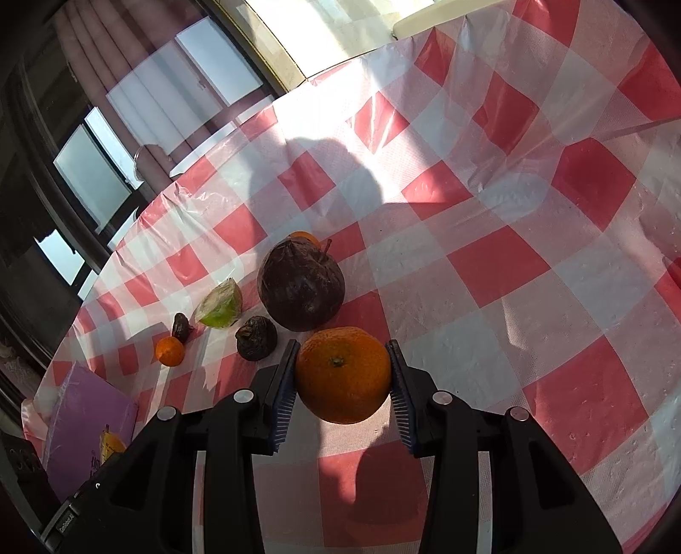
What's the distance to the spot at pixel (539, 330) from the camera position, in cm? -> Roughly 10.8 cm from the viewpoint.
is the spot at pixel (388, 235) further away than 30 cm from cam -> No
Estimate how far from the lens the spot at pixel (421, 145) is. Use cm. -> Looks like 23.6 cm.
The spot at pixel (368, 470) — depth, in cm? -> 10.7 cm, roughly.
